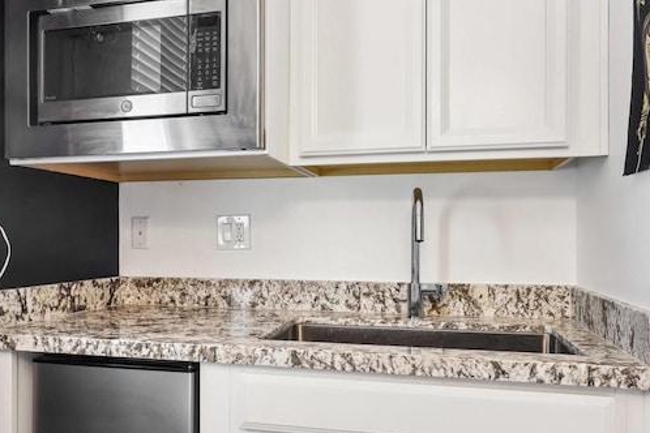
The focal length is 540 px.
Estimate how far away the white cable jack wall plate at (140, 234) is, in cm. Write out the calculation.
Edges: (139, 216), (139, 249)
Real size ≈ 12.0 cm
Apparent size = 249 - 216 = 33 px
Depth = focal length × real size / apparent size = 540 × 12.0 / 33 = 196.4 cm
